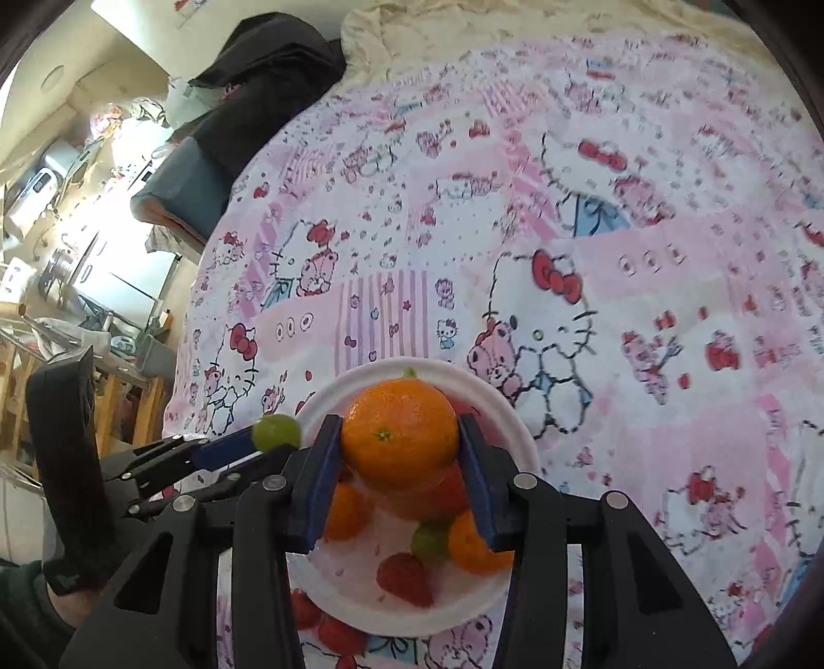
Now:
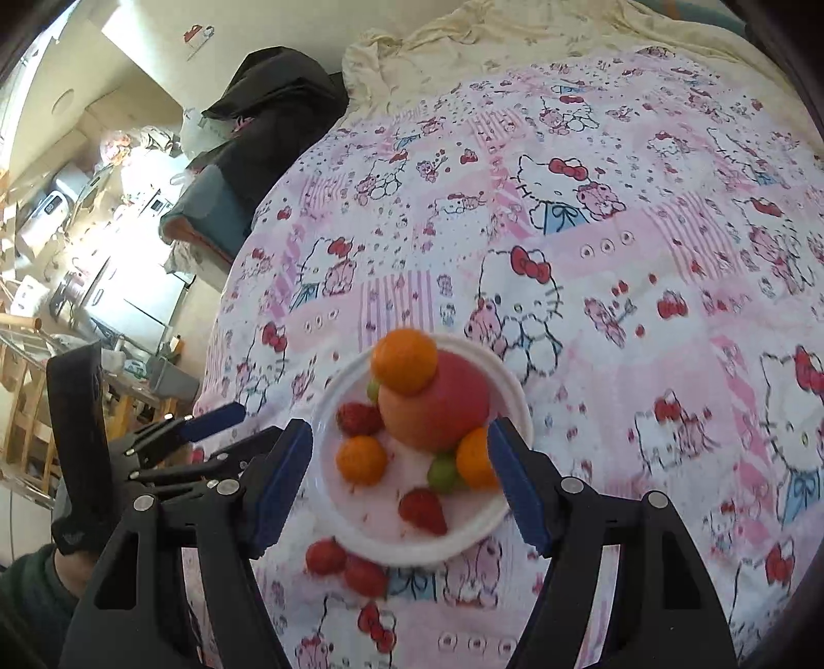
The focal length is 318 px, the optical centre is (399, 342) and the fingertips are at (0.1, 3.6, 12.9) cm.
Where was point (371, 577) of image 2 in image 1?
[346, 637]
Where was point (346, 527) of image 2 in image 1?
[318, 580]
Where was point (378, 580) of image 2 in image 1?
[354, 641]
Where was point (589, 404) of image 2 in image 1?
[616, 475]
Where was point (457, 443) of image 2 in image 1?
[449, 521]
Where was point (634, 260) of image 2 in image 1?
[684, 285]
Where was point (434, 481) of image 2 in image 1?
[419, 549]
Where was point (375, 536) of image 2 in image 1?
[350, 595]
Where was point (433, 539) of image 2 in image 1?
[416, 609]
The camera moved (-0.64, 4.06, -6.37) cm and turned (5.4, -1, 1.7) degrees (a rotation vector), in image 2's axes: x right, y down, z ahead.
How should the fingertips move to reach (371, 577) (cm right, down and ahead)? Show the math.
In image 1: (346, 637)
Lens distortion: too large to triangulate
Depth by eye ≈ 18.7 cm
Right of the camera ≈ -2.1 cm
Down from the camera ≈ 17.4 cm
From the fingertips = (right, down, depth) - fingertips = (-2.1, 17.4, 18.7) - (0.1, 3.6, 12.9) = (-2.2, 13.8, 5.8) cm
If I closed now, would that point be between the fingertips? no
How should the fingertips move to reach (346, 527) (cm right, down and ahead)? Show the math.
In image 1: (318, 580)
Lens distortion: too large to triangulate
Depth by eye ≈ 22.3 cm
Right of the camera ≈ -4.3 cm
Down from the camera ≈ 15.0 cm
From the fingertips = (right, down, depth) - fingertips = (-4.3, 15.0, 22.3) - (0.1, 3.6, 12.9) = (-4.4, 11.4, 9.4) cm
If I closed now, would that point be between the fingertips? no
